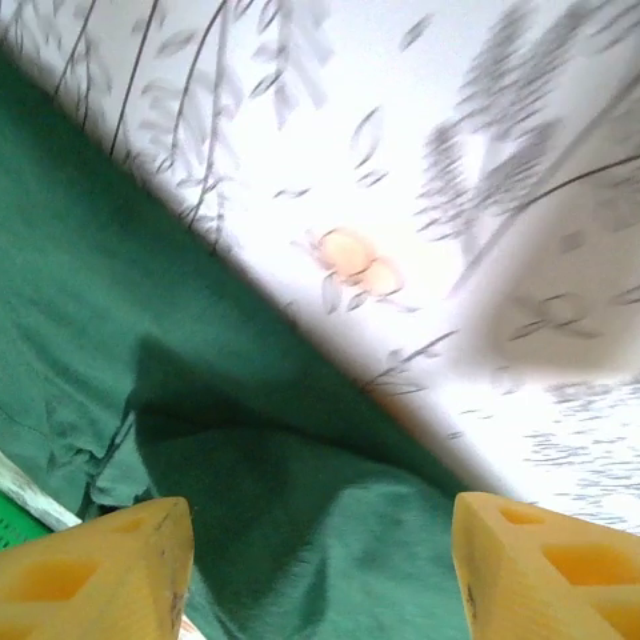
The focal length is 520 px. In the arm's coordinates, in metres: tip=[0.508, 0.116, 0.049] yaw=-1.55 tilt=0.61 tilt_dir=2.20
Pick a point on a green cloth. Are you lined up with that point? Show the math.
Green cloth: at (52, 300)
Spot straight below the gripper: (392, 394)
Gap right in the picture ~ -0.095 m
Gap up in the picture ~ -0.004 m
Picture right, in the arm's axes = (cos(yaw), sin(yaw)) = (cos(-1.55), sin(-1.55)) = (0.021, -1.000)
Picture up, in the arm's axes = (-sin(yaw), cos(yaw)) = (1.000, 0.021)
Move = gap right * picture right + gap up * picture up = -0.095 * (0.021, -1.000) + (-0.004) * (1.000, 0.021) = (-0.006, 0.095) m
Goal = tip + move = (0.508, 0.116) + (-0.006, 0.095) = (0.502, 0.211) m
Distance to move = sqrt((-0.006)**2 + 0.095**2) = 0.095 m
Lined up (within 0.02 m)? 0.095 >= 0.02, so no
